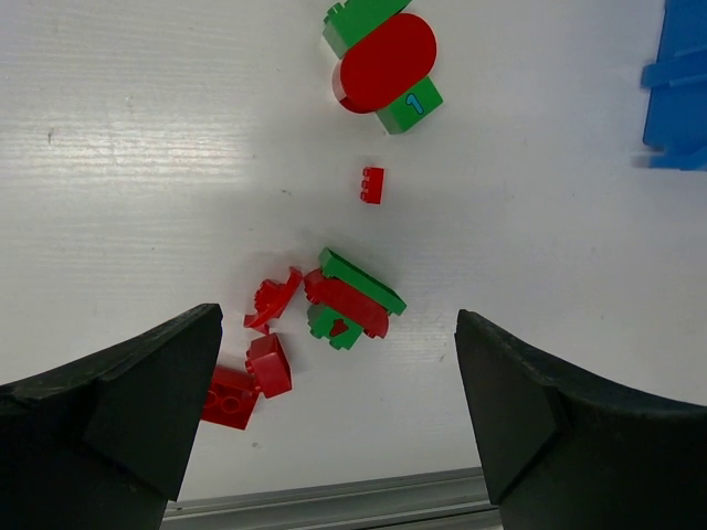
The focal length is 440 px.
Q: Using column numbers that increase to the right, is the column of the green brick located at (399,116) the smaller number compared with the tiny red lego located at (273,295)?
(A) no (B) yes
A: (A) no
Q: Sliding a ruler held flat across the picture from its bottom edge upward, which of the red lego brick located at (266,363) or the green brick located at (399,116) does the ruler reach first?
(A) the green brick (B) the red lego brick
A: (B) the red lego brick
Q: If each object's y is its pixel distance from the top edge of the image, which is nearer zero, the red lego brick located at (266,363) or the green brick located at (399,116)?
(A) the red lego brick (B) the green brick
A: (B) the green brick
